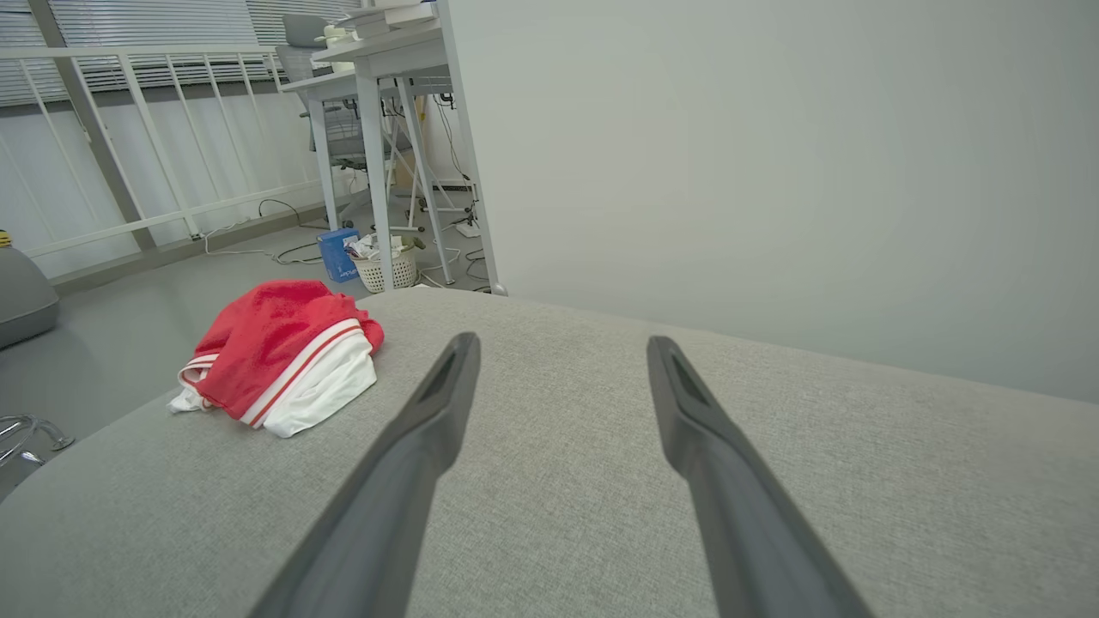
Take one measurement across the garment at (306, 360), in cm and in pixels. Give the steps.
True size ≈ 17.1 cm
Edges: (204, 336), (376, 377)
Apparent size = √((376 − 204)² + (377 − 336)²) = 177 px
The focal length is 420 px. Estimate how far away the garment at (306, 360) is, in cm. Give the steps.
Distance = focal length × true size ÷ apparent size = 420 × 17.1 ÷ 177 = 40.6 cm
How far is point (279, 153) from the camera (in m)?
2.776
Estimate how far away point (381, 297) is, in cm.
63.7
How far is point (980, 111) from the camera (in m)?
0.380
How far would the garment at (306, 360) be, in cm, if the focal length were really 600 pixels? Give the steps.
Distance = focal length × true size ÷ apparent size = 600 × 17.1 ÷ 177 = 58.0 cm
